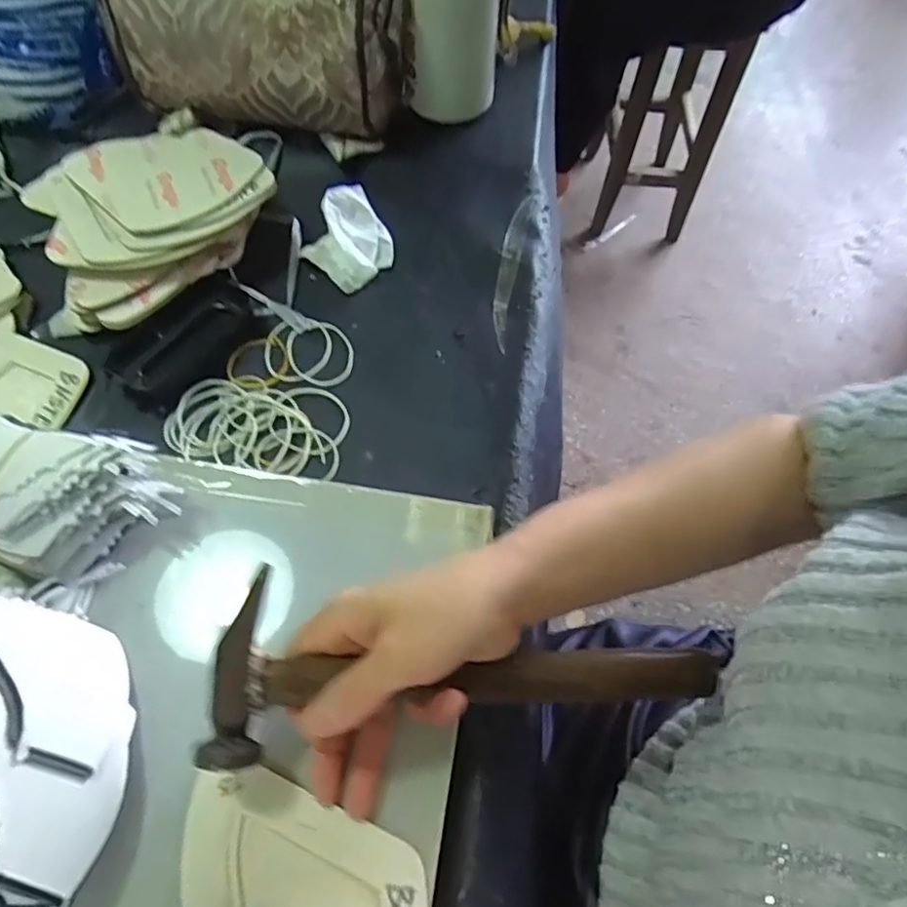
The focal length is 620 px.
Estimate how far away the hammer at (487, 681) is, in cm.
29.7
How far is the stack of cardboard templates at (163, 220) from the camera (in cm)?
49.0
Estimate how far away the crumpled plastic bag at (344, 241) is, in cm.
50.5
